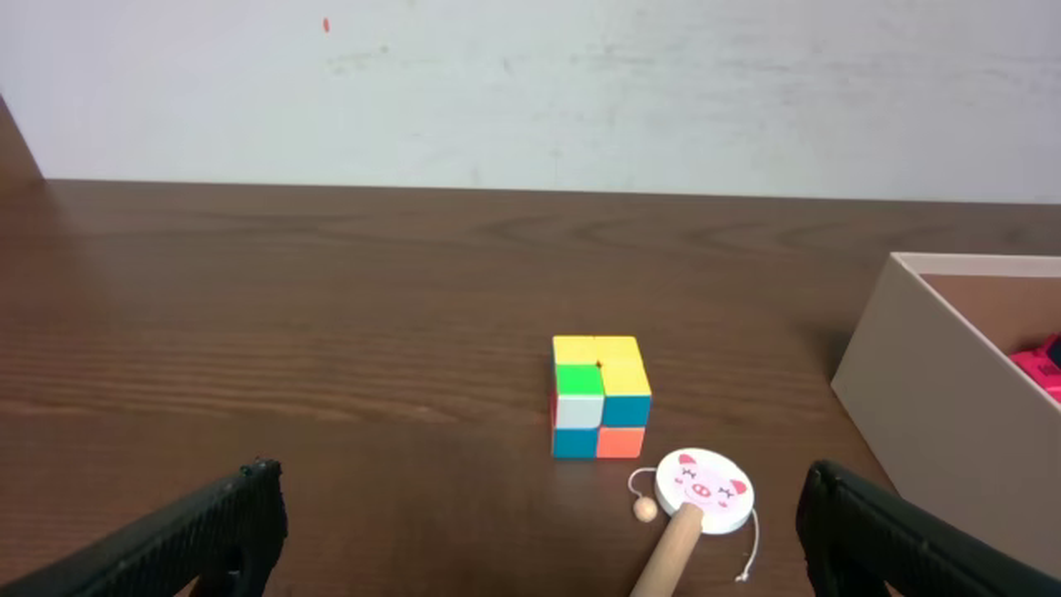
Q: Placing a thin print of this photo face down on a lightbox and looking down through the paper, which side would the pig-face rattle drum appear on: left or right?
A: Left.
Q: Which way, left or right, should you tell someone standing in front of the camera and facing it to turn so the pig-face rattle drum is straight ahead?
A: Left.
